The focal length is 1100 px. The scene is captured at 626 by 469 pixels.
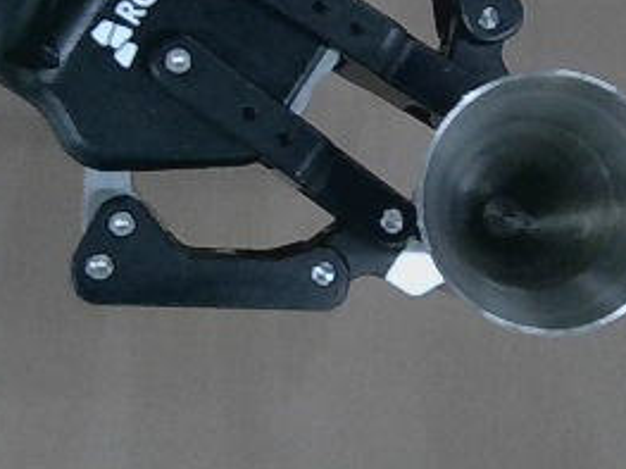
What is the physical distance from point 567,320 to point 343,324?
237 mm

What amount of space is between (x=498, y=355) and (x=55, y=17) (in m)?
0.253

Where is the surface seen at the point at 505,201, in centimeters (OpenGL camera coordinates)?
(4.4, 0.8, -25.1)

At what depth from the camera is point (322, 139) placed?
237 millimetres

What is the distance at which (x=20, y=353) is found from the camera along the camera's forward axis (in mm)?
451

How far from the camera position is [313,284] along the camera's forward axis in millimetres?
242

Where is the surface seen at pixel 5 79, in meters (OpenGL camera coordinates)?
(-0.065, 0.033, -0.237)

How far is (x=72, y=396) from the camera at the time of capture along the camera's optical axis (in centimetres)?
44.7

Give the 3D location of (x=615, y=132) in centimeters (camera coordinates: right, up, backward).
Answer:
(5.6, 1.9, -20.2)

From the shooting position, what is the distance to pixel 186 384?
1.451 ft

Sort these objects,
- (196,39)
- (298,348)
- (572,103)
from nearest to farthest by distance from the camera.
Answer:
(572,103), (196,39), (298,348)

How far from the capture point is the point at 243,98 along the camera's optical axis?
0.769 feet

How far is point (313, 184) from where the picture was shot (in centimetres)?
23.9

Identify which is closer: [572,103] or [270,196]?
[572,103]

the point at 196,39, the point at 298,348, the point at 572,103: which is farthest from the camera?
the point at 298,348

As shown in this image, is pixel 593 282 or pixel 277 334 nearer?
pixel 593 282

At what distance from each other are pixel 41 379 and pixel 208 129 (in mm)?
241

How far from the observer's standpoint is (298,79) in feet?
0.781

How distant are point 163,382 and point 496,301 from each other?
258 millimetres

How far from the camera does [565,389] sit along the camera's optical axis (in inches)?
16.73

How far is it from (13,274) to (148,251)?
234mm

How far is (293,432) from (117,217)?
217mm

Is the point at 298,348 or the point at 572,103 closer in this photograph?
the point at 572,103
